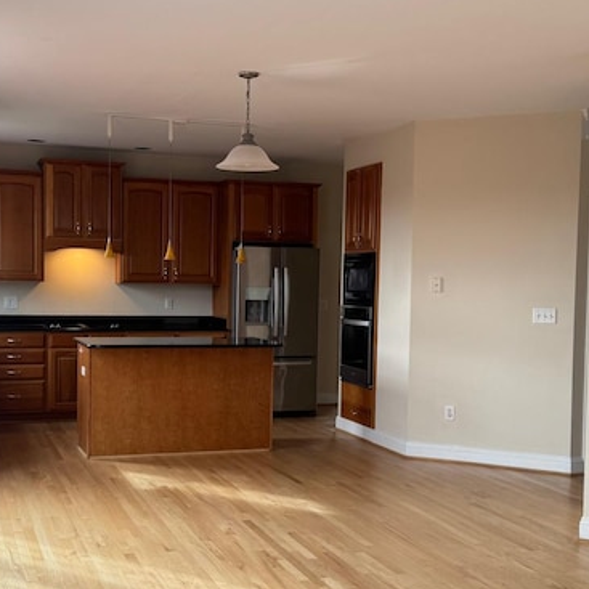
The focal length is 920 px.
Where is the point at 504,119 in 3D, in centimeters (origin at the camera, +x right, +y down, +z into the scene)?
(149, -124, 665)

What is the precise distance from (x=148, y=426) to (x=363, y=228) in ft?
8.03

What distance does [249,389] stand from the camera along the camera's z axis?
6.97 meters

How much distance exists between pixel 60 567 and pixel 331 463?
286 centimetres

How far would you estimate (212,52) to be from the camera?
487 centimetres

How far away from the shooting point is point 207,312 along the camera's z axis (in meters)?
9.39

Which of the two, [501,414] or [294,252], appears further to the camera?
[294,252]

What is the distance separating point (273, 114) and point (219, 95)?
778 millimetres

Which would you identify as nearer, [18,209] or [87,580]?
[87,580]

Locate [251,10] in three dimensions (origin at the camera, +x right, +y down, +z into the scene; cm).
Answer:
(-19, -125, 410)

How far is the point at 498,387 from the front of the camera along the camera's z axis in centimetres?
666

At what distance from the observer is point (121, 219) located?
8643 millimetres

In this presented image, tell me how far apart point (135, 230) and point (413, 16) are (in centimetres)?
505

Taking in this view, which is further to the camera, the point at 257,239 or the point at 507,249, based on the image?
the point at 257,239

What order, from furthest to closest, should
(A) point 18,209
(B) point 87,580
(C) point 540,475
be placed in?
(A) point 18,209, (C) point 540,475, (B) point 87,580

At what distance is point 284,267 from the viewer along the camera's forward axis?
8681mm

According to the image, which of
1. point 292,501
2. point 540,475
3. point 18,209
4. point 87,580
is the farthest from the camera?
point 18,209

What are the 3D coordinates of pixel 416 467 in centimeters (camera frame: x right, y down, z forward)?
(86, 123, 652)

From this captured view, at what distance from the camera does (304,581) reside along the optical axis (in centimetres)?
398

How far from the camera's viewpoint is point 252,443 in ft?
22.9

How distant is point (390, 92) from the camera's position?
19.2ft

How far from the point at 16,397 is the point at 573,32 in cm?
562

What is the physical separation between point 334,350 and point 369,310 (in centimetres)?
224
